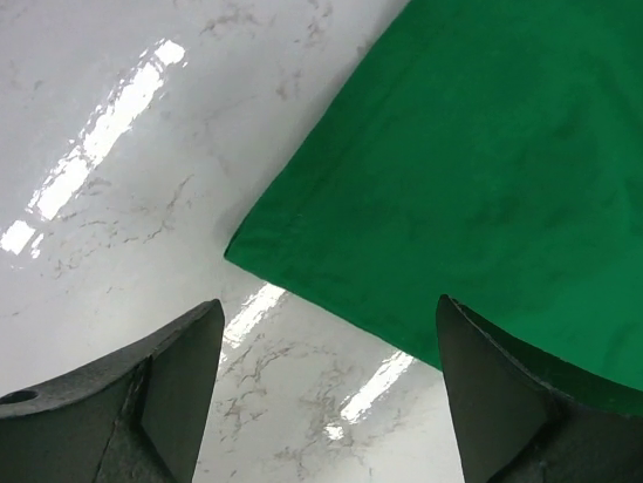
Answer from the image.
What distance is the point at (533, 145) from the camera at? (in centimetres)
20 centimetres.
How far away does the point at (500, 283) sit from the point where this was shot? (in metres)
0.21 metres.
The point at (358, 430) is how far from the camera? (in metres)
0.23 metres.
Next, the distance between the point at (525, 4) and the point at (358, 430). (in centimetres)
20 centimetres.
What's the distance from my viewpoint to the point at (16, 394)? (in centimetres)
8 centimetres.
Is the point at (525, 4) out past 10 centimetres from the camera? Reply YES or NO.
YES.
